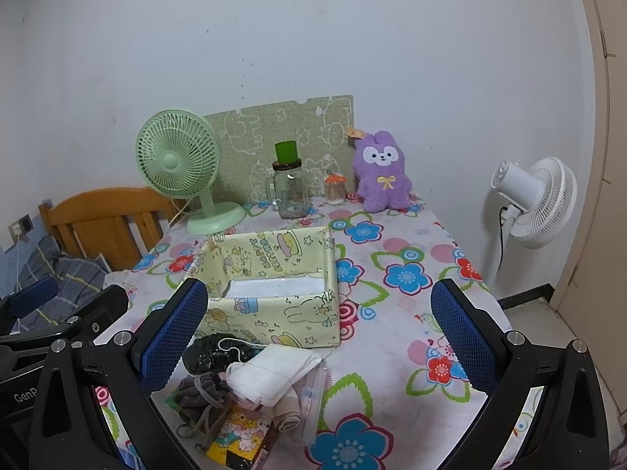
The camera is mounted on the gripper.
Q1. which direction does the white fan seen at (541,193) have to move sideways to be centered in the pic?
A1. left

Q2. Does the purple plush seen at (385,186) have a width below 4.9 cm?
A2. No.

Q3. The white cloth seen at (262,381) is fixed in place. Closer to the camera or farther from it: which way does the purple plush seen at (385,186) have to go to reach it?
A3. closer

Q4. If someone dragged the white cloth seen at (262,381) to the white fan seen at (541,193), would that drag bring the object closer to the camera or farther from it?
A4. farther

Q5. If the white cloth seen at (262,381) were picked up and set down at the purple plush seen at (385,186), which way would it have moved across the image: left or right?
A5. right

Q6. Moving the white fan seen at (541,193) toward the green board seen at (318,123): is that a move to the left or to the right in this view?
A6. left

